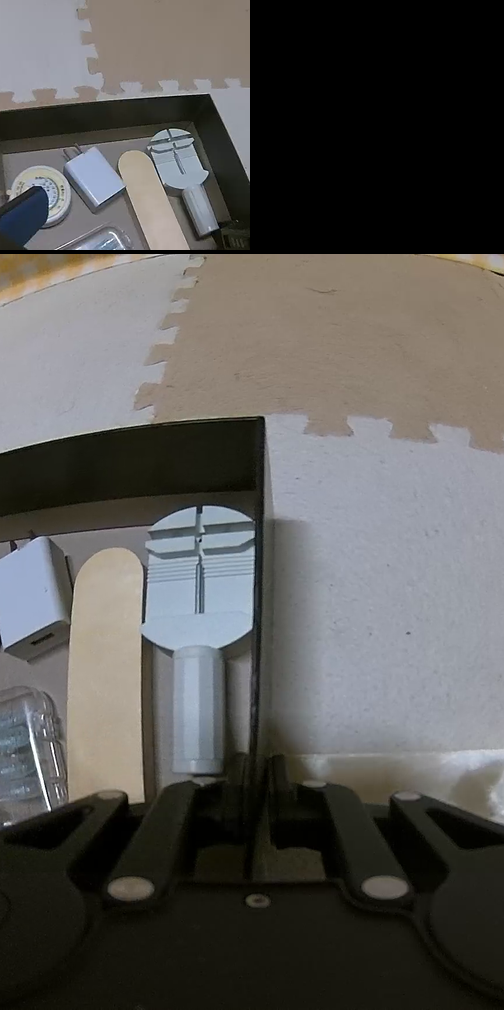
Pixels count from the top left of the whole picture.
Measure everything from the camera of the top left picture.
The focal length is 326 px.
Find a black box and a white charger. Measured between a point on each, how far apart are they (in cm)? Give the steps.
Black box: at (102, 108), depth ≈ 26.9 cm
White charger: at (94, 184), depth ≈ 26.4 cm
Gap in the image plane ≈ 6.4 cm
Depth gap = 26.9 - 26.4 = 0.5 cm
Distance = √(gap in the image plane² + depth gap²) = √(6.4² + 0.5²) = 6.4 cm
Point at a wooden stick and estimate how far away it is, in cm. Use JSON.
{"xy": [155, 210], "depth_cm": 27.5}
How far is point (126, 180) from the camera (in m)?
0.28
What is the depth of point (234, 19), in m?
0.51
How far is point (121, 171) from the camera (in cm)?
28.7
